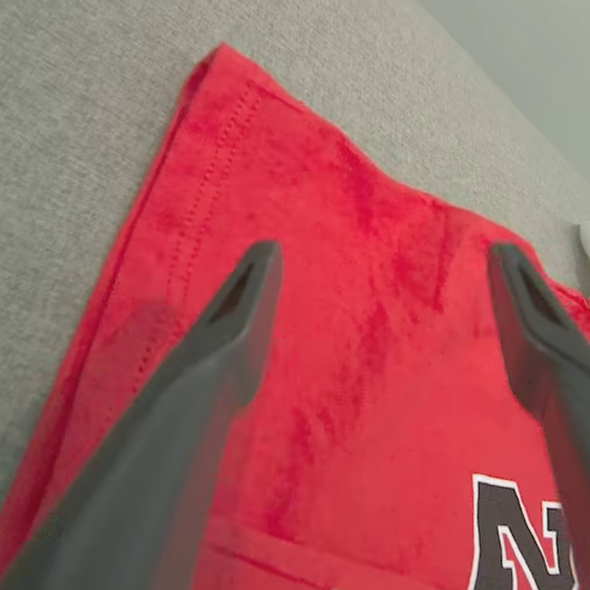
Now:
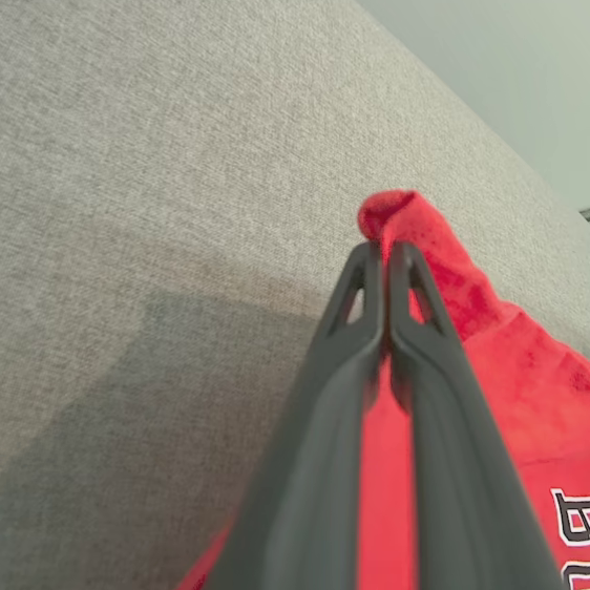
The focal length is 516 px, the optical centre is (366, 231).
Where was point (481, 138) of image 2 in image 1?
[505, 102]
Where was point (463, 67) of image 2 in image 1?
[491, 70]
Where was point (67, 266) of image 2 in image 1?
[98, 96]
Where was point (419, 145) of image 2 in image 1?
[442, 89]
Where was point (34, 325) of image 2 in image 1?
[62, 137]
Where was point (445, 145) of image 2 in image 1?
[469, 97]
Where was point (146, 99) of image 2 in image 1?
out of view
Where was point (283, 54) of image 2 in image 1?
out of view
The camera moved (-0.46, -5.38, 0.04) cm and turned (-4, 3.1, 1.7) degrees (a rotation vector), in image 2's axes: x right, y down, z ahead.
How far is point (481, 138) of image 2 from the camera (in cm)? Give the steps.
Match in image 1: (505, 102)
Lens distortion: small
Corrected for the turn = (505, 102) rotated by (4, -3.1, -1.7) degrees = (474, 61)
Parallax in y = 61 - 138 = -77 px
Pixels from centre = 61 - 231 = -170 px
Depth = (focal length * move down - pixels from centre * move ahead) / parallax = (516 * (-5.38) - (-170) * 0.04) / (-77) = (-2776.08 - (-6.8)) / (-77) = -2769.28 / (-77) = 36.0 cm
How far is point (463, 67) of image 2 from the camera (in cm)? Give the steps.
Match in image 1: (491, 70)
Lens distortion: small
Corrected for the turn = (491, 70) rotated by (4, -3.1, -1.7) degrees = (459, 28)
Parallax in y = 28 - 67 = -39 px
Pixels from centre = 28 - 231 = -203 px
Depth = (focal length * move down - pixels from centre * move ahead) / parallax = (516 * (-5.38) - (-203) * 0.04) / (-39) = (-2776.08 - (-8.12)) / (-39) = -2767.96 / (-39) = 71.0 cm
